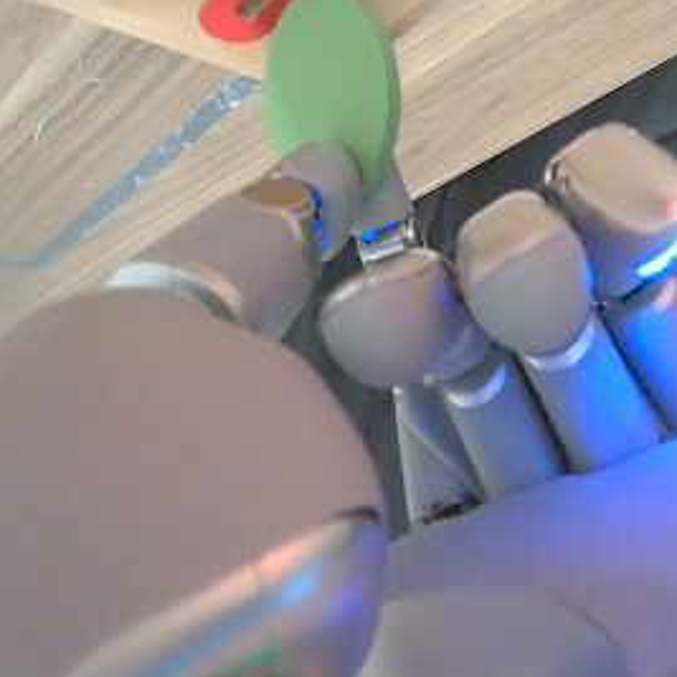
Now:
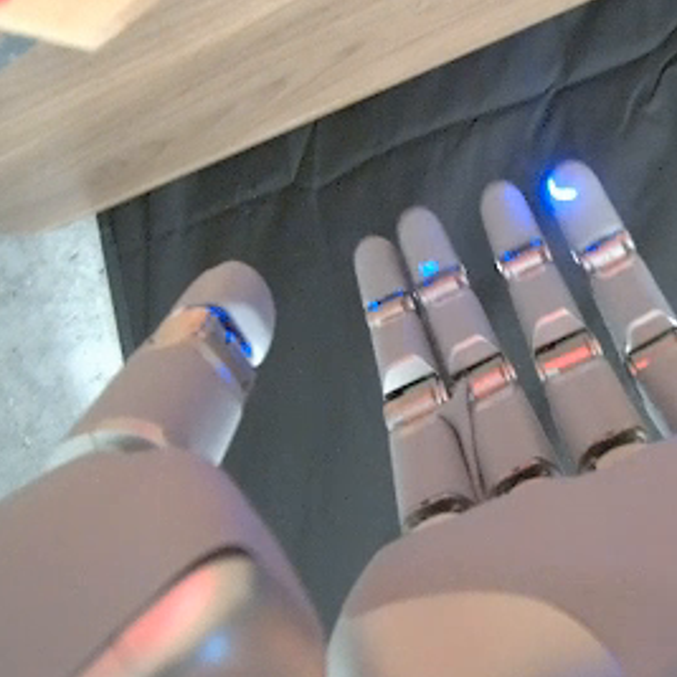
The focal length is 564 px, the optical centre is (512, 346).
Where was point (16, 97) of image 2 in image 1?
[182, 189]
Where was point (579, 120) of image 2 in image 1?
out of view
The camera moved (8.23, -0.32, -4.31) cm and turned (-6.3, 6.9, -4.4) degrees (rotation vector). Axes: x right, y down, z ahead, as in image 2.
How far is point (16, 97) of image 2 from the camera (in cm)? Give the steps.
Same point in image 1: (182, 189)
Lens distortion: small, but non-square pixels can throw off triangulation
Depth ≈ 41.5 cm
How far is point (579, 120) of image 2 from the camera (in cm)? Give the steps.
Same point in image 1: out of view, so can't triangulate
Depth ≈ 49.8 cm
